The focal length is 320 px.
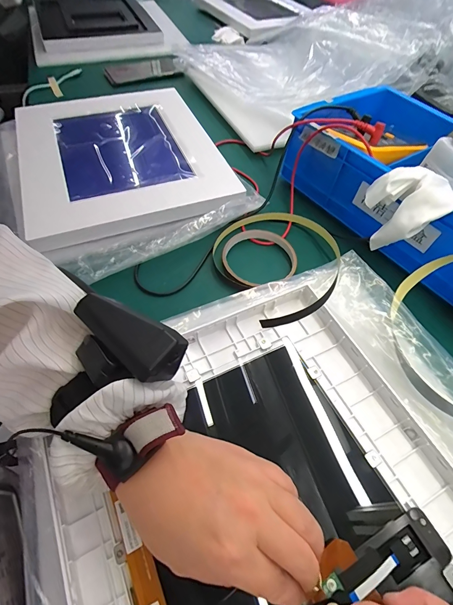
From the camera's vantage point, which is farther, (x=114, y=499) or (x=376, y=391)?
(x=376, y=391)

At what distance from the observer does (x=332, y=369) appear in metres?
0.279

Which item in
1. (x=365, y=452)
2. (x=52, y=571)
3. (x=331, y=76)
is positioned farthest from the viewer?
(x=331, y=76)

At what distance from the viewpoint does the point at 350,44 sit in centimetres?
54.1

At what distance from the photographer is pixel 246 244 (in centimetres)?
38.6

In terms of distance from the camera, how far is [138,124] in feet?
1.606

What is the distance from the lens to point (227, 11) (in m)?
0.918

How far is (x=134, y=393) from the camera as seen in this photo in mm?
175

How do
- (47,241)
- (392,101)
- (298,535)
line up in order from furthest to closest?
1. (392,101)
2. (47,241)
3. (298,535)

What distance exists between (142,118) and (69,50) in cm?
33.3

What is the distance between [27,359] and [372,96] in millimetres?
531

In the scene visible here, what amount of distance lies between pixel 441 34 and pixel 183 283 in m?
0.601

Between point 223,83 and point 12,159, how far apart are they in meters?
0.377

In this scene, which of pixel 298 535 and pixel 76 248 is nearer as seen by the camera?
pixel 298 535

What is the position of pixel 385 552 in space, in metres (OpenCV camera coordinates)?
(0.102, 0.161, 0.205)

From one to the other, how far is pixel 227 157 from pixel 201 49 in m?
0.297

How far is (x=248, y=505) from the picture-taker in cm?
16.4

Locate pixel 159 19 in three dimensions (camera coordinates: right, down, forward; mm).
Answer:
(-189, -792, 890)

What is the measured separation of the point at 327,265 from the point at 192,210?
17.0 centimetres

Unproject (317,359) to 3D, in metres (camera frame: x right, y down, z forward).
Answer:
(0.082, 0.051, 0.284)

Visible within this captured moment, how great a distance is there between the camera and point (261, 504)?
167 mm

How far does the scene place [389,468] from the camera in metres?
0.236
